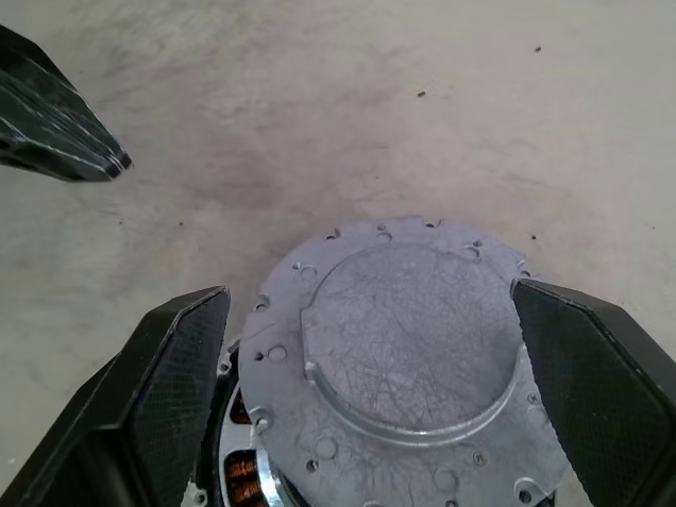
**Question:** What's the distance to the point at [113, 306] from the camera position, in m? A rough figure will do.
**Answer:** 0.17 m

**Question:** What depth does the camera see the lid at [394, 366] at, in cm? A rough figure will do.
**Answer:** 10 cm

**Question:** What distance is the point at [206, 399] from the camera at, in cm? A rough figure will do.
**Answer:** 8 cm

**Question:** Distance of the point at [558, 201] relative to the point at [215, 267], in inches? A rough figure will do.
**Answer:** 6 in

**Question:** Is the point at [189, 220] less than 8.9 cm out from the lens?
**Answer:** no

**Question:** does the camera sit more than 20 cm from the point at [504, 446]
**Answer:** no

